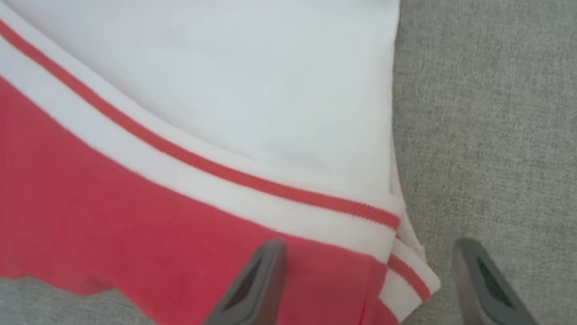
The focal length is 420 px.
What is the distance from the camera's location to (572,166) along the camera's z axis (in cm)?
12.1

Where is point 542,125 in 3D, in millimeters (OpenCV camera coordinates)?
(81, -14, 127)

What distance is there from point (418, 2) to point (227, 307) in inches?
4.70

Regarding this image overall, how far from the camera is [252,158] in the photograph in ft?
0.456

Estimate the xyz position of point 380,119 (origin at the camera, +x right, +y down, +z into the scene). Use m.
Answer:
(0.029, -0.014, 0.135)

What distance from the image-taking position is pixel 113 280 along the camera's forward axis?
138 mm

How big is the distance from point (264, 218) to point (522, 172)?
0.081 metres

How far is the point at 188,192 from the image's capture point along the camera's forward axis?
136 millimetres

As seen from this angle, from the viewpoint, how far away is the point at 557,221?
11.7cm

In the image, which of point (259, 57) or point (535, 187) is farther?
point (259, 57)

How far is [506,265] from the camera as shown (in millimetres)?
116

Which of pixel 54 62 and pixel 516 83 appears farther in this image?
pixel 54 62

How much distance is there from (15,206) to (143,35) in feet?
0.223

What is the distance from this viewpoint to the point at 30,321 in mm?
144

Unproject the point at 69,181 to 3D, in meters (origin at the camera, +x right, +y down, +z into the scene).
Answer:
(-0.066, 0.007, 0.147)

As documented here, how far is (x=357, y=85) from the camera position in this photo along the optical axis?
0.141m

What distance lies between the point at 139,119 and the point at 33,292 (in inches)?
2.53

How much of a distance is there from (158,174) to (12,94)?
0.182 ft

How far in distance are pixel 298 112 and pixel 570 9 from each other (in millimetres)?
100

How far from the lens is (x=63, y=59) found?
16.1cm
